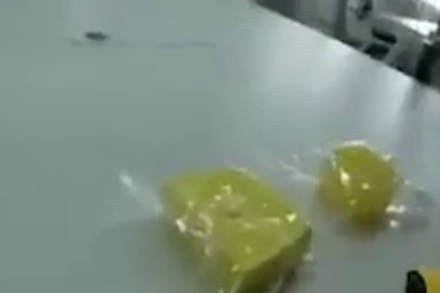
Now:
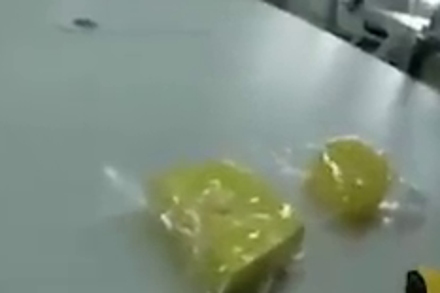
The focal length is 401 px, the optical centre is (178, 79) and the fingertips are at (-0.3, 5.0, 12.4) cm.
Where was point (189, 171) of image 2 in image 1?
[200, 177]
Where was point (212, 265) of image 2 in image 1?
[224, 265]
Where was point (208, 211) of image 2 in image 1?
[220, 215]
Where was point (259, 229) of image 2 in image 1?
[270, 232]
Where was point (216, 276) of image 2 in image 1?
[228, 276]
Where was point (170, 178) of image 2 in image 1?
[182, 185]
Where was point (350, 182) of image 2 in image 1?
[357, 186]
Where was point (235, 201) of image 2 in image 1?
[246, 205]
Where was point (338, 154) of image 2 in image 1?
[345, 159]
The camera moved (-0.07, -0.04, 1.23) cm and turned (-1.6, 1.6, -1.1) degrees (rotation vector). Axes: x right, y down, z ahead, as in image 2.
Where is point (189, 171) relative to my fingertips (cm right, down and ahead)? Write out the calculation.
Match in image 1: (200, 177)
Lens distortion: small
Corrected for the turn = (200, 177) rotated by (1.6, -1.6, 1.1) degrees = (187, 165)
Shift in y = 165 - 171 = -6 px, too small to triangulate
Depth ≈ 26.8 cm
Right of the camera = (x - centre x) * depth / focal length = (189 - 178) * 26.8 / 401 = 0.7 cm
Down from the camera = (y - centre y) * depth / focal length = (171 - 79) * 26.8 / 401 = 6.1 cm
Offset = (right, down, depth) - fingertips = (0.7, 6.1, 26.8) - (-0.3, 5.0, 12.4) = (1.0, 1.1, 14.4) cm
Would closing now pinch that exact spot? no
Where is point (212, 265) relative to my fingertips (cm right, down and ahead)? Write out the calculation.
Match in image 1: (224, 265)
Lens distortion: too large to triangulate
Depth ≈ 20.9 cm
Right of the camera ≈ 1.9 cm
Down from the camera ≈ 10.5 cm
Offset = (right, down, depth) - fingertips = (1.9, 10.5, 20.9) - (-0.3, 5.0, 12.4) = (2.2, 5.5, 8.5) cm
Would closing now pinch that exact spot? no
